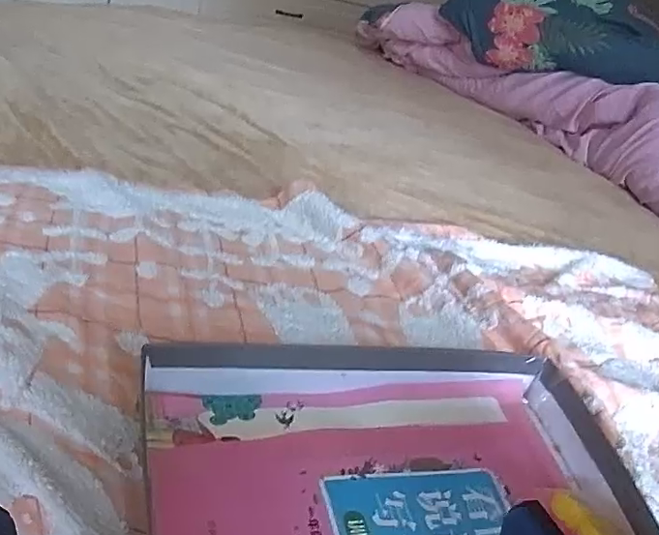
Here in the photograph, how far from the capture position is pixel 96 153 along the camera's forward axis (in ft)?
2.01

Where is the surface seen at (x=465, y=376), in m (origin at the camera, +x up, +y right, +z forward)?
(-0.077, 0.101, 0.423)

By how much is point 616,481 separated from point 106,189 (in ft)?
1.63

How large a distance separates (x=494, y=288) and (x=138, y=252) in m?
0.32

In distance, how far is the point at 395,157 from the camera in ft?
2.85

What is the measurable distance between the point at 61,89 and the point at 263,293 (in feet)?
1.76

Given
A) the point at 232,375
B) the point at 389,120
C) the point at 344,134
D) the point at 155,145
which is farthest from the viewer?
the point at 389,120

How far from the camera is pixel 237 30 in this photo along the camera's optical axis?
144.7 cm

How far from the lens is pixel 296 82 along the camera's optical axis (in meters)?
1.11

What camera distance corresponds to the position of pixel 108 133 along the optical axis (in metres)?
0.67

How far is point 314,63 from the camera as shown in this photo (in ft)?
4.34

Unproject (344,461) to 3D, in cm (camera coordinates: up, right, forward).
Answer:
(-11.4, 1.0, 33.9)

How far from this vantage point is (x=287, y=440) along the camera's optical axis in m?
0.34

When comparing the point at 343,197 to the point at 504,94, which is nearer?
the point at 343,197

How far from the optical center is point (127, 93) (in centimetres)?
81.1

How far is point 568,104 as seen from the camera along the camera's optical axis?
50.45 inches

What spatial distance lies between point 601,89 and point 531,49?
7.30 inches

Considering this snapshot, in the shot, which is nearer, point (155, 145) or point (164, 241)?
point (164, 241)

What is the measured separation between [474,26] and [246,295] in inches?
45.02

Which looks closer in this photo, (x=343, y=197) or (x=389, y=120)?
(x=343, y=197)

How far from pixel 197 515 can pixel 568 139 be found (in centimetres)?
128.0

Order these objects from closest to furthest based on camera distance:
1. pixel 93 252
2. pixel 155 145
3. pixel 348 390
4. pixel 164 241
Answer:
pixel 348 390 → pixel 93 252 → pixel 164 241 → pixel 155 145

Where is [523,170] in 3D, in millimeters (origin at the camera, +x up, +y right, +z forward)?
(180, 350, 1030)
